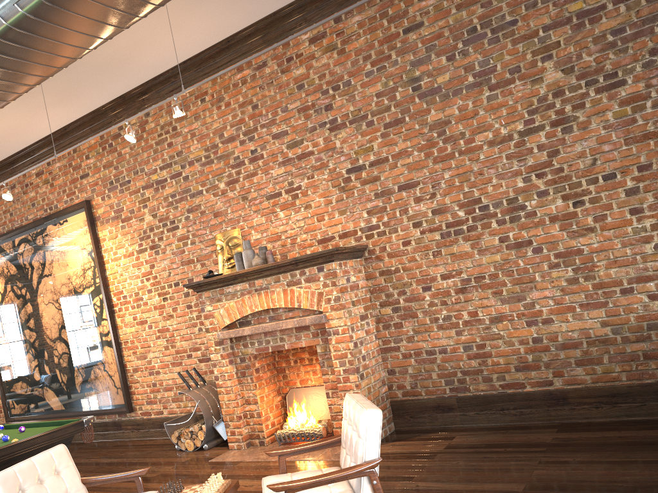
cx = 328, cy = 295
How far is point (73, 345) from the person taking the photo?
8.39m

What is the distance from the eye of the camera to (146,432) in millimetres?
7796

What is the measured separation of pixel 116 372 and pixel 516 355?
215 inches

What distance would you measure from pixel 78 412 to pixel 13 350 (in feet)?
5.93

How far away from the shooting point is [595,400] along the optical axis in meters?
4.77

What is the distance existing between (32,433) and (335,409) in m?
2.77

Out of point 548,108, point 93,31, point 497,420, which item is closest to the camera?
point 93,31

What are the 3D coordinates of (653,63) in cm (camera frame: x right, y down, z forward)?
(245, -175, 430)

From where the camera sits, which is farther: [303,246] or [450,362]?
[303,246]

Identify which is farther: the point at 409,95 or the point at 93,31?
the point at 409,95

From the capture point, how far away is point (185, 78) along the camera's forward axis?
6660mm

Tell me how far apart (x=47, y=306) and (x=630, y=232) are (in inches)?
309

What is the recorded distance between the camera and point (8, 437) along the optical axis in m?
4.93

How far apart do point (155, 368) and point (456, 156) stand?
4.78 m

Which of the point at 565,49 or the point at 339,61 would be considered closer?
the point at 565,49

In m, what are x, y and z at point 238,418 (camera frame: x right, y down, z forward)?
(-0.98, 1.34, 6.18)

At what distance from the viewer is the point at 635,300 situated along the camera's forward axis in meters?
4.55

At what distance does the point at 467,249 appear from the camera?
17.1 ft

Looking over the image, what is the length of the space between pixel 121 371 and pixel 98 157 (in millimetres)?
2929

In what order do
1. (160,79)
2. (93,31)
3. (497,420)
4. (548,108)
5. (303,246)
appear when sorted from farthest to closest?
(160,79), (303,246), (497,420), (548,108), (93,31)

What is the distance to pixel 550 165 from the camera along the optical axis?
4759 millimetres

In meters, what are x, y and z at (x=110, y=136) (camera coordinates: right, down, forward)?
(-2.89, -2.10, 7.53)

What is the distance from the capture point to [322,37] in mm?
5729
